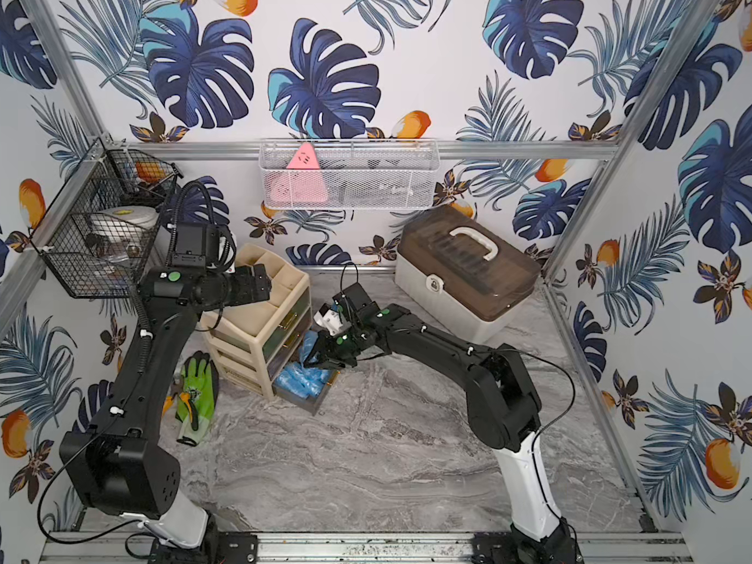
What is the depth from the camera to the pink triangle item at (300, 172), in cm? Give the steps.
Opposite edges: (300, 142), (300, 202)
Real size ≈ 12.9 cm
Apparent size = 202 - 142 = 60 px
Focal length ≈ 410 px
Distance from the camera = focal length * real size / apparent size = 410 * 12.9 / 60 = 88.2 cm
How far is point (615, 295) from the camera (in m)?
0.985
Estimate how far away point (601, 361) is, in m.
1.035
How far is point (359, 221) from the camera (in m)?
1.169
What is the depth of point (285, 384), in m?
0.945
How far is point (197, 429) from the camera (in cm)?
90.5
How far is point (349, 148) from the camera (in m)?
0.931
